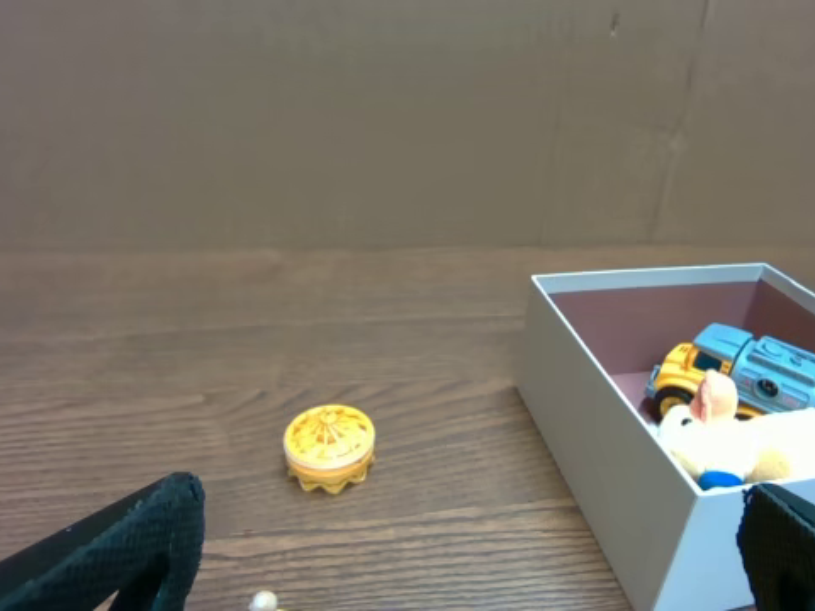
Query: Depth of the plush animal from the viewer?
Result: 28.8cm.
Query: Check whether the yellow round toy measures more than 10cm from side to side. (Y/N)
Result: N.
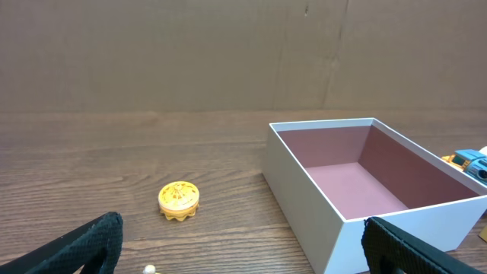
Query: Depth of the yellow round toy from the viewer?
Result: 31.9cm.
